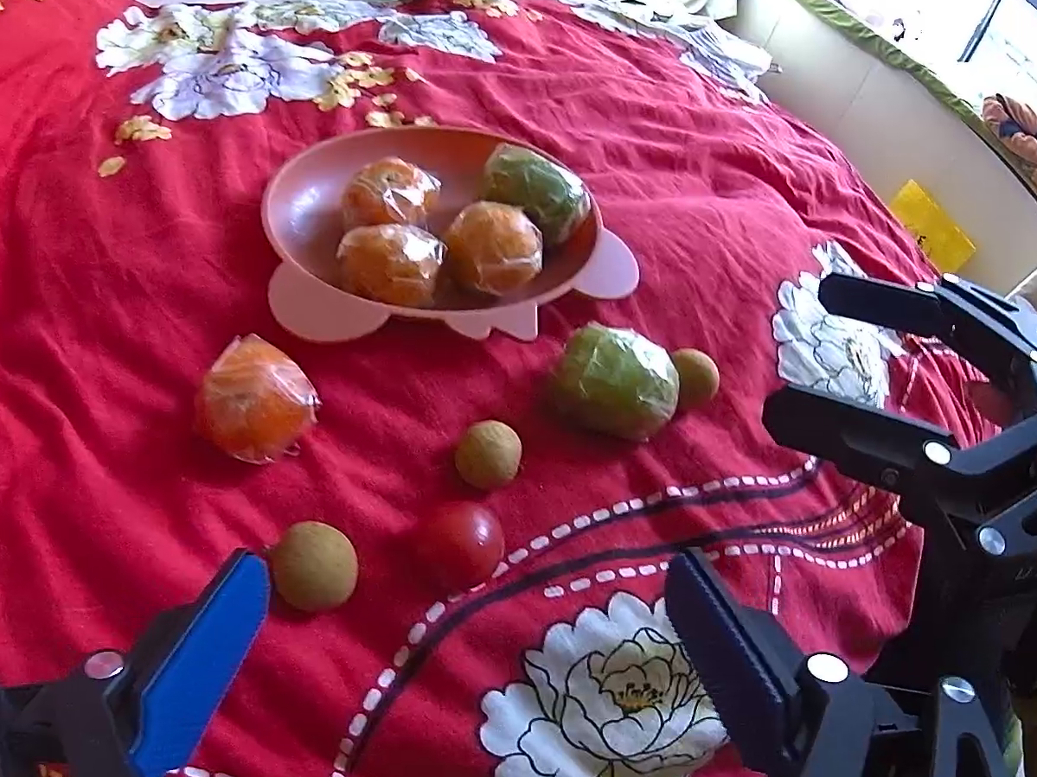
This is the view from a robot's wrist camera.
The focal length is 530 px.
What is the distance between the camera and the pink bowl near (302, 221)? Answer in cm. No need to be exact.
Maybe 22 cm.

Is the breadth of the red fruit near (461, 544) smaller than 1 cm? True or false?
false

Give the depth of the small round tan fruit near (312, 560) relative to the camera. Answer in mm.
About 143 mm from the camera.

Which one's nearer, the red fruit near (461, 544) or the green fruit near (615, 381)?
The red fruit is in front.

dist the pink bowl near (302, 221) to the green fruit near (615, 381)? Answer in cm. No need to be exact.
It comes to 15 cm.

